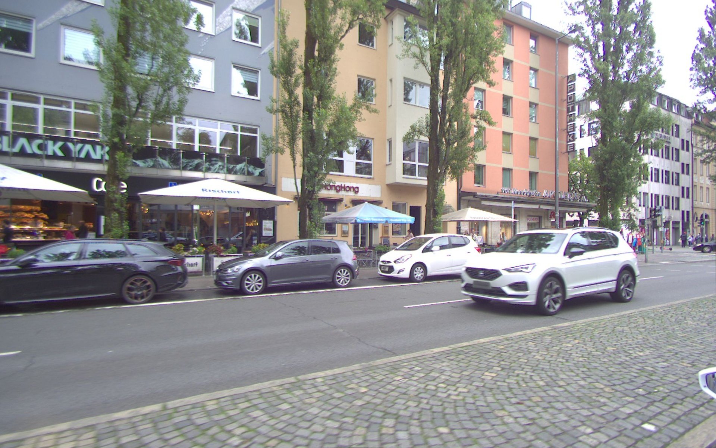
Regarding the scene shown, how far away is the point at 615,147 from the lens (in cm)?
2683

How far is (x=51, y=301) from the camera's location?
27.1 ft

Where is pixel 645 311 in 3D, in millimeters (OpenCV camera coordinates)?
(4864, 1398, 6269)

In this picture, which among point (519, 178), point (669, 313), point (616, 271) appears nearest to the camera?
point (669, 313)

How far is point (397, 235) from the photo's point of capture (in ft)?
82.5

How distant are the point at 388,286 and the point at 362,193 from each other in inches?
545

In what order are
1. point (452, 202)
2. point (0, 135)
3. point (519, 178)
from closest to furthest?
point (0, 135) < point (452, 202) < point (519, 178)

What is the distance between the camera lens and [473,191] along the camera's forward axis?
26.3 m

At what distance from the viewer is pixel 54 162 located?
49.2ft

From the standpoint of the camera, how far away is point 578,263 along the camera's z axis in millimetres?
7490

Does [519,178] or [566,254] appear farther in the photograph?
[519,178]

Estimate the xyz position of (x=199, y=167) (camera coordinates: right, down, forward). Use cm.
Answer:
(-775, -275, 1767)

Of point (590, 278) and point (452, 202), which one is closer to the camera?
point (590, 278)

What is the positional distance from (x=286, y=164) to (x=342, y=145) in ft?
19.4

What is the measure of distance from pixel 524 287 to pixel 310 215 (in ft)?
34.7

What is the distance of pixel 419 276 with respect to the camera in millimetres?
12544

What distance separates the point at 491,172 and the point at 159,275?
26389 mm

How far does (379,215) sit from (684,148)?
201 ft

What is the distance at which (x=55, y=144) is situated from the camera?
49.2 feet

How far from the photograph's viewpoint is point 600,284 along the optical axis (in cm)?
786

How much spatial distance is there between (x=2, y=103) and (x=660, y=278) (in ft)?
85.0

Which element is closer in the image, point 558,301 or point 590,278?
point 558,301

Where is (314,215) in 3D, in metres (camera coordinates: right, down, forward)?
(-2.01, -0.46, 16.08)
